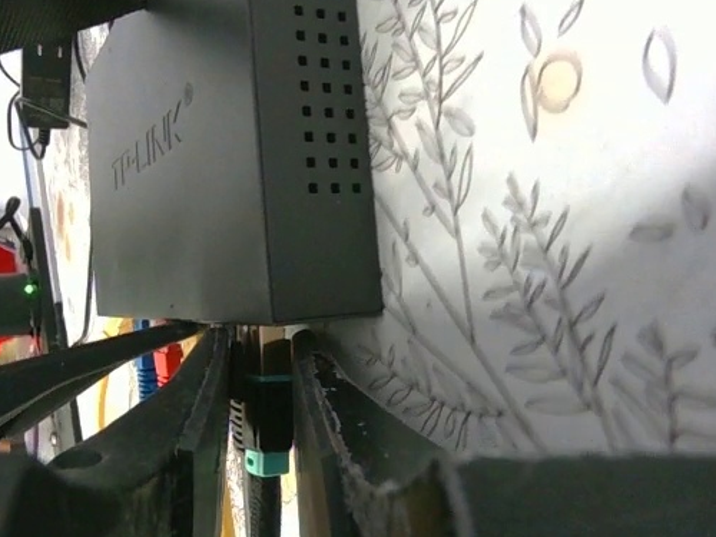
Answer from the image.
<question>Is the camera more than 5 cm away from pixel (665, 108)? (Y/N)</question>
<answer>Y</answer>
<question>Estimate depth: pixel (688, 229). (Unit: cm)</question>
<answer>7.8 cm</answer>
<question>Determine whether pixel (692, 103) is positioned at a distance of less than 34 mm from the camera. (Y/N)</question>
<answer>N</answer>
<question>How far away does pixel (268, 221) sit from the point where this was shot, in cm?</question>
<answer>11.6 cm</answer>
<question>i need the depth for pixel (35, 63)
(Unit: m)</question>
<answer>0.386 m</answer>
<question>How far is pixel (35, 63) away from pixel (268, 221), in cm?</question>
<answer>35.9 cm</answer>
